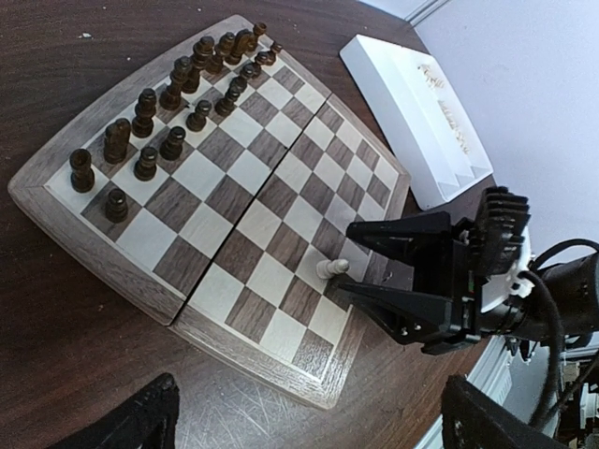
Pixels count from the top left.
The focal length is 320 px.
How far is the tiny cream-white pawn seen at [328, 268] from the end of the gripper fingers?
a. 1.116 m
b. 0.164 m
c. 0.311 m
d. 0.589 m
b
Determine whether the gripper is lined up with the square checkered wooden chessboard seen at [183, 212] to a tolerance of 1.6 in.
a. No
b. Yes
a
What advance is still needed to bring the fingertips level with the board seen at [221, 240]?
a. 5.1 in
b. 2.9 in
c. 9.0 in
a
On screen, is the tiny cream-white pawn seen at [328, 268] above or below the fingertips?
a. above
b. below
a
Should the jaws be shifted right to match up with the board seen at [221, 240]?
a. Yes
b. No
b
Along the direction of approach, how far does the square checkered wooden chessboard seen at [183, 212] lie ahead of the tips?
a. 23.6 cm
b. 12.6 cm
b
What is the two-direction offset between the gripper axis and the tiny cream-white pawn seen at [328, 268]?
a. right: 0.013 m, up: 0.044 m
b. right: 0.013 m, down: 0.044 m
b
